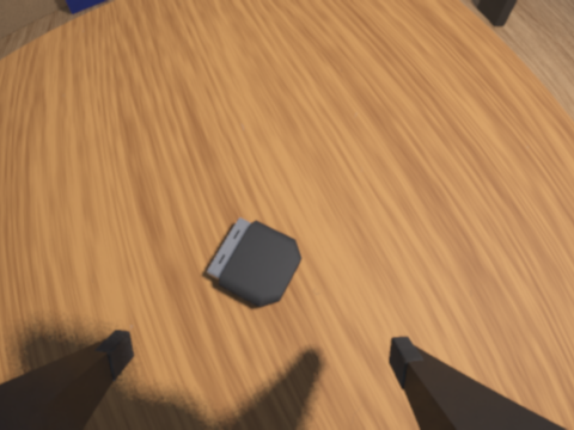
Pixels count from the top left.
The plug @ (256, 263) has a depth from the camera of 14.7cm.
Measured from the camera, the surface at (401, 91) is 19.8cm away.
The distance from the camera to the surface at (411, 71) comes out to 20.6cm.
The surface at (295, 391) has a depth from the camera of 13.5cm.
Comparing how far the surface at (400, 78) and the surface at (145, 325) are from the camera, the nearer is the surface at (145, 325).
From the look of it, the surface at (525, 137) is 18.5cm from the camera.
